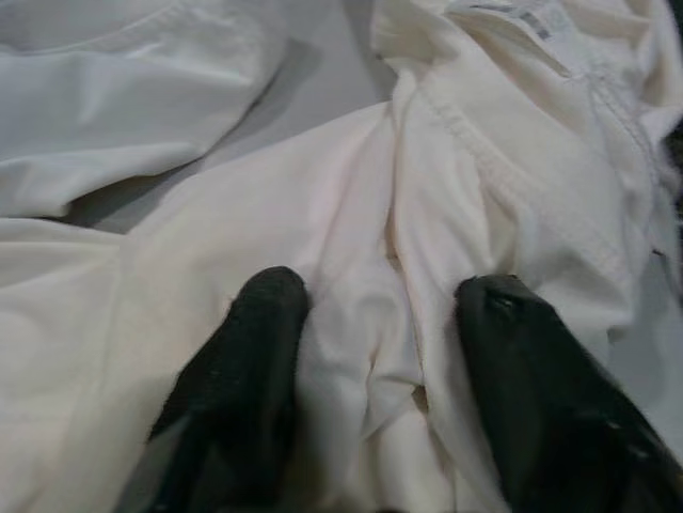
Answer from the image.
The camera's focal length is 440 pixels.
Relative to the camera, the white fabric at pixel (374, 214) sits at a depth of 4.5 in.
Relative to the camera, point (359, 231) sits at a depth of 4.4 in.
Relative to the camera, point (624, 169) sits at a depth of 4.8 in.
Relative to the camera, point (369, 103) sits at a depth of 6.2 in.
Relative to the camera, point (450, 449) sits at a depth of 3.2 in.
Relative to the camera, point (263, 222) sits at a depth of 4.8 in.
